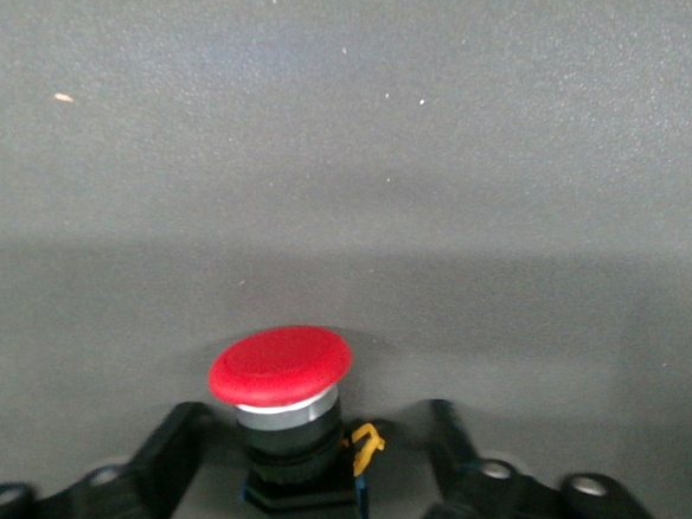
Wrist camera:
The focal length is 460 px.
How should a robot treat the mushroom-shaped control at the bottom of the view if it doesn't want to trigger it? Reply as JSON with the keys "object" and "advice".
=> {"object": "red mushroom-shaped button", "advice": "avoid pressing down on its top"}
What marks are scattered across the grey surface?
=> Small pale specks
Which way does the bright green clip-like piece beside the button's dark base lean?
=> The clip-like piece beside the base is yellow-orange, not green, and its top leans to the right.
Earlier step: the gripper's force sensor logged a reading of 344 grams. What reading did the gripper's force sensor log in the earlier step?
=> The force sensor logged a reading of 344 grams.
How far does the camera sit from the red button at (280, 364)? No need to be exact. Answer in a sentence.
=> The range from the camera to the red button at (280, 364) is 5 in.
